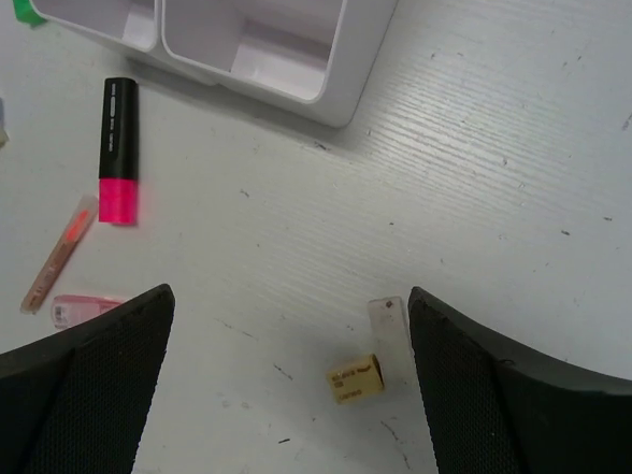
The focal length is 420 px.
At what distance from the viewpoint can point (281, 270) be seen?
28.6cm

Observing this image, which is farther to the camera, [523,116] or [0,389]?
[523,116]

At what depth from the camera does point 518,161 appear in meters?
0.244

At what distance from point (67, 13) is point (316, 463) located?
1.097 ft

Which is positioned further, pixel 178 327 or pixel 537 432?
pixel 178 327

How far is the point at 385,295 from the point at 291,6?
0.570ft

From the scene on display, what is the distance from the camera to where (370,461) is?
0.906 ft

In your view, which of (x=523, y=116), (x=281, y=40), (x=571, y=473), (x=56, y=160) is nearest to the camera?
(x=571, y=473)

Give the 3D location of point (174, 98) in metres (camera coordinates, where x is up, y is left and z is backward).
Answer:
(0.099, 0.101, -0.300)

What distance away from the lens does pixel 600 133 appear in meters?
0.232

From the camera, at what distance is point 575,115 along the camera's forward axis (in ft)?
0.771

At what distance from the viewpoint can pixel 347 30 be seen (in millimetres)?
190

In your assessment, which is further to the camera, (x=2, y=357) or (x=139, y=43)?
(x=139, y=43)

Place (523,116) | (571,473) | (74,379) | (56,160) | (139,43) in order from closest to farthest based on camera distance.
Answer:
(571,473) → (74,379) → (523,116) → (139,43) → (56,160)

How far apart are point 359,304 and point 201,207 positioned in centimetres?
13.0

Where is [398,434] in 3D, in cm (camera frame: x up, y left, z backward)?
(-12.9, -5.3, -27.0)

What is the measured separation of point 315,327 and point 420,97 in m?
0.160

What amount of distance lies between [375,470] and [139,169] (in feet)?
0.887

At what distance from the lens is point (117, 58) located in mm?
311

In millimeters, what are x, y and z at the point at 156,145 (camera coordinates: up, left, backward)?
(67, 117, -307)

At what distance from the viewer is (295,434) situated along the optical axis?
0.290 m

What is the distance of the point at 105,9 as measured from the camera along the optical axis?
28.4cm

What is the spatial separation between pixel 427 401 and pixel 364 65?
7.45 inches
